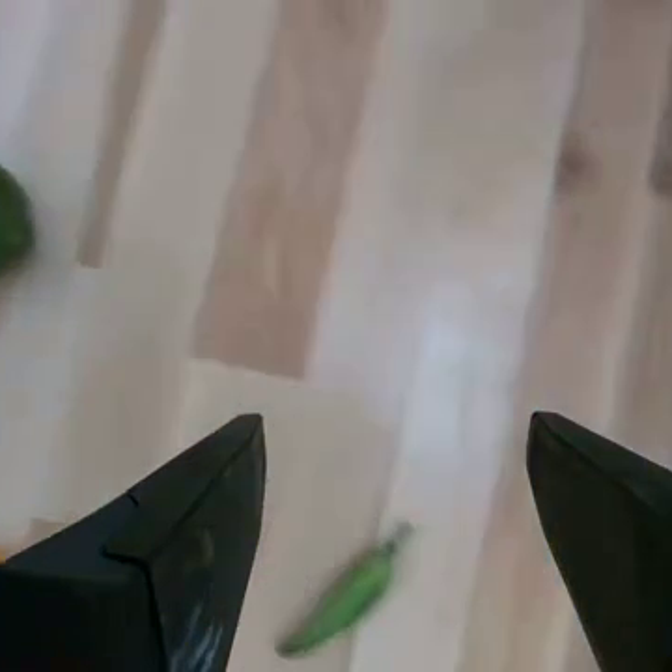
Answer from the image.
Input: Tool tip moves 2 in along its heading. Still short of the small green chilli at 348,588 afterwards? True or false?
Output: true
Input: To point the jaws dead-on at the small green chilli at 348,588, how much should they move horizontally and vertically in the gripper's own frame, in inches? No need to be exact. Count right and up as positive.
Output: [0, -5]
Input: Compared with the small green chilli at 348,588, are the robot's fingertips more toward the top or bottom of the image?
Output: top
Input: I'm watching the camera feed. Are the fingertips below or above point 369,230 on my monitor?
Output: below
